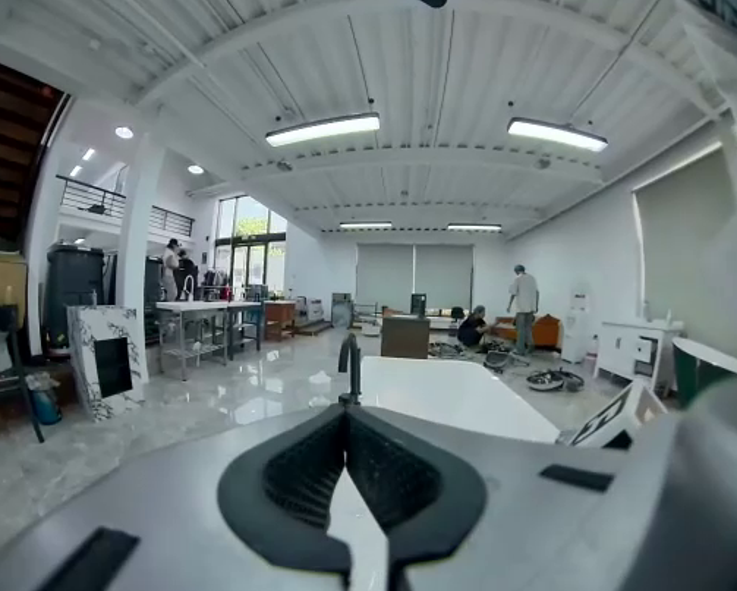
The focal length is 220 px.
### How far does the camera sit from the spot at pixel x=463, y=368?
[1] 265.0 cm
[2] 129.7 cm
2

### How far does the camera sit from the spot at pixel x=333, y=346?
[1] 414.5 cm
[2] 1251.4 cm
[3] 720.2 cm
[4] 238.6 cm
1

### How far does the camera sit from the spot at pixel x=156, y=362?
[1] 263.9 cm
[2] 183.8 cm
2

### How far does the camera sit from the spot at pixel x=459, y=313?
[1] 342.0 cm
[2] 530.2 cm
2

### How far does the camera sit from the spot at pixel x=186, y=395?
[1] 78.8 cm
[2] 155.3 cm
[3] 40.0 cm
2

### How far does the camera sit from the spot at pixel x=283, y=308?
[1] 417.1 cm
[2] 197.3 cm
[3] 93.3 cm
1

